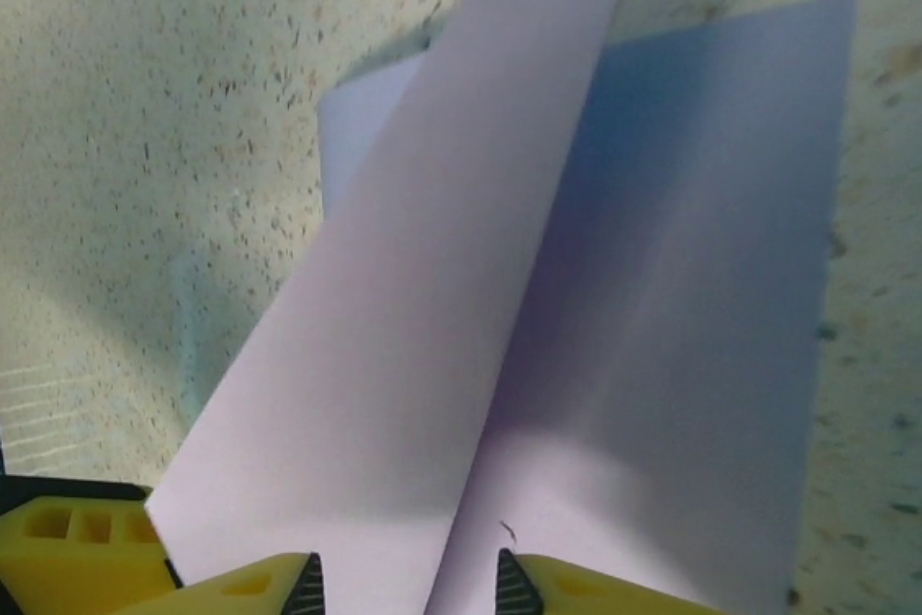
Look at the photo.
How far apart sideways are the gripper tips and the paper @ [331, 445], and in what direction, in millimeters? 13 millimeters to the left
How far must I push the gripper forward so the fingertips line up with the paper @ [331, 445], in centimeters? 1.8 centimeters
